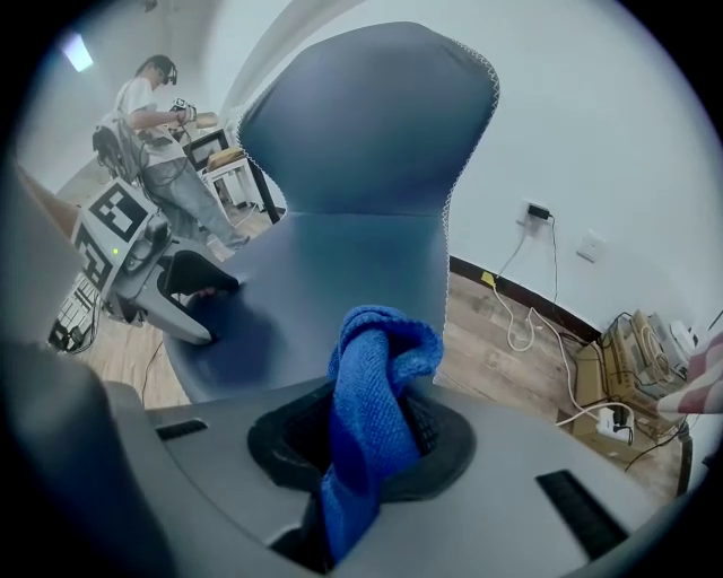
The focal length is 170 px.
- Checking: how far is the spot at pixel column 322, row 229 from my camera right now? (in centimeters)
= 29.7
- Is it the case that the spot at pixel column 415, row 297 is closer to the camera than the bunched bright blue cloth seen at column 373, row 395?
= No
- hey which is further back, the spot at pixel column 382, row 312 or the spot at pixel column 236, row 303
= spot at pixel column 236, row 303
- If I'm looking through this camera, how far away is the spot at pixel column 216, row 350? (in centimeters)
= 14.2
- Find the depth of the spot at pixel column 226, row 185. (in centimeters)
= 211.4
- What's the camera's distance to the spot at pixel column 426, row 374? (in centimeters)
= 7.6
